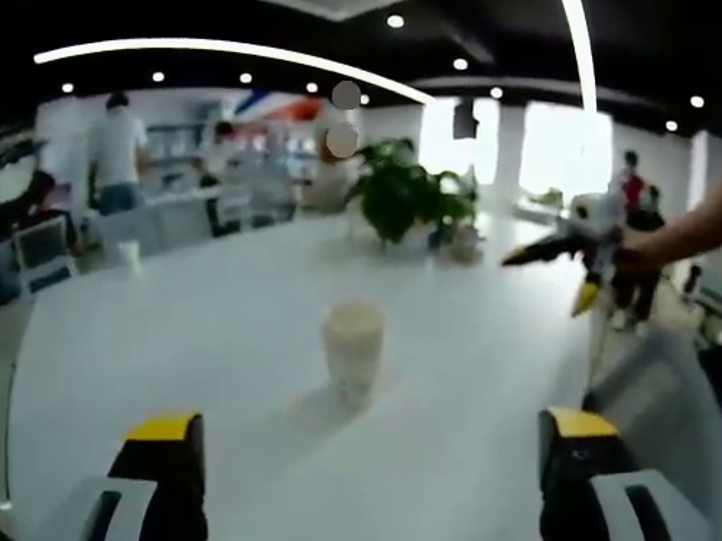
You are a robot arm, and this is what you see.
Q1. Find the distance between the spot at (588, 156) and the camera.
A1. 3.68m

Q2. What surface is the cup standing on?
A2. A white tabletop.

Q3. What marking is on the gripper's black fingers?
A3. The black fingers have bright yellow tips.

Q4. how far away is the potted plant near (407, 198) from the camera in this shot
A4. 0.81m

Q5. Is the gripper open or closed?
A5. It is open.

